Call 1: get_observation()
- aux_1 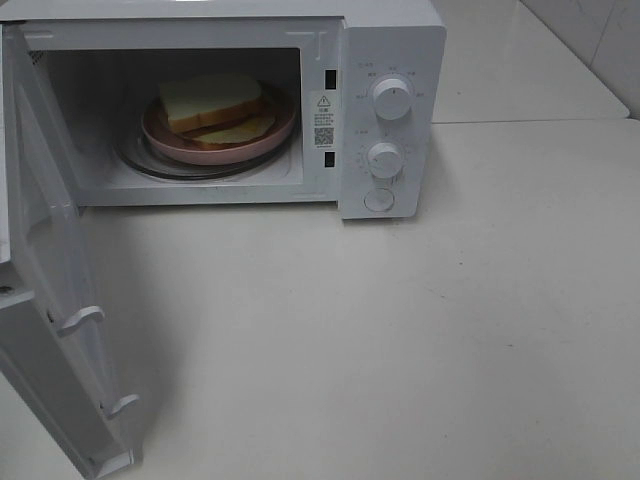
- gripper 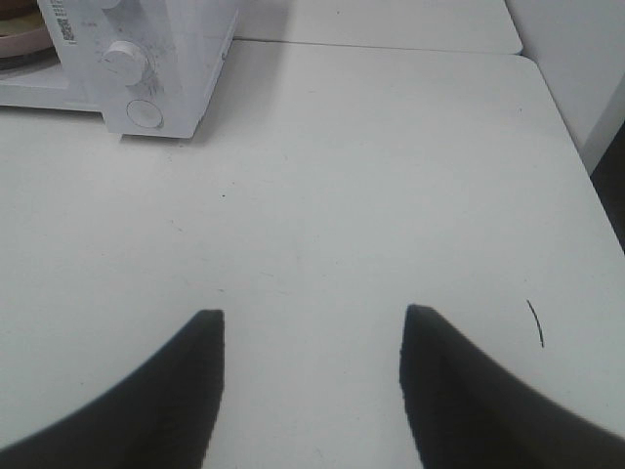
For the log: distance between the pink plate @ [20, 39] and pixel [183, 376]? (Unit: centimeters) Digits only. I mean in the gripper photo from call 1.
57.4
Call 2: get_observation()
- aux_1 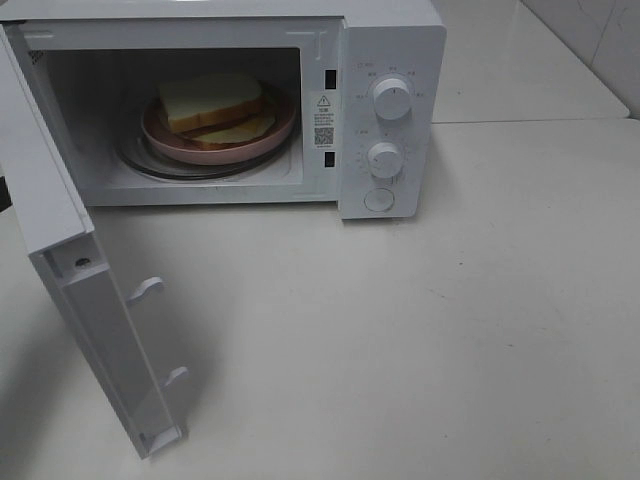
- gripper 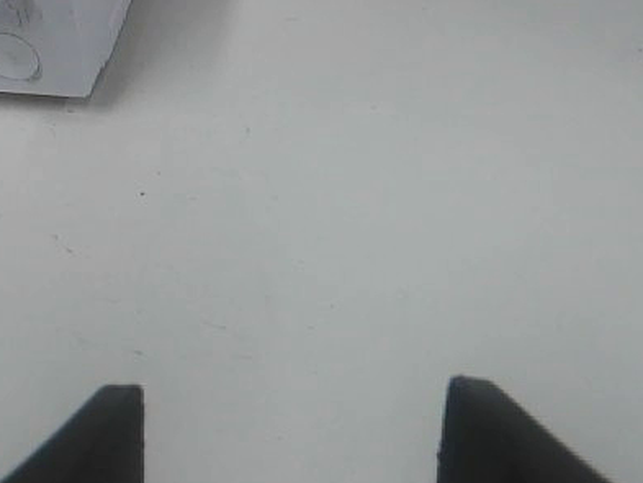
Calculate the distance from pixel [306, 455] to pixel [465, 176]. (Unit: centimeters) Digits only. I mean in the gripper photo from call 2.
21.4
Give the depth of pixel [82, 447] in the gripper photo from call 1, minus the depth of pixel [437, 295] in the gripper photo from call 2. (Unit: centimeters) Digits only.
-39.1
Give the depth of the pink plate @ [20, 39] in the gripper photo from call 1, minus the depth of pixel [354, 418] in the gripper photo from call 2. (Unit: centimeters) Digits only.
12.6
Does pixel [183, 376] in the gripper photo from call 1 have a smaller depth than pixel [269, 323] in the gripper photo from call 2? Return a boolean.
True
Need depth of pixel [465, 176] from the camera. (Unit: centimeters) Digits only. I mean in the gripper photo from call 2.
51.7
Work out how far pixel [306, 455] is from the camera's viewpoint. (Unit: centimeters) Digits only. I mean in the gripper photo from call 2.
39.0
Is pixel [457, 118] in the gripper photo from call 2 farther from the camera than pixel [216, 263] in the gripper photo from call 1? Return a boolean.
True
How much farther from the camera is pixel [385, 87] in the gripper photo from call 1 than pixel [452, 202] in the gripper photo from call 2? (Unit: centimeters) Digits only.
12.9
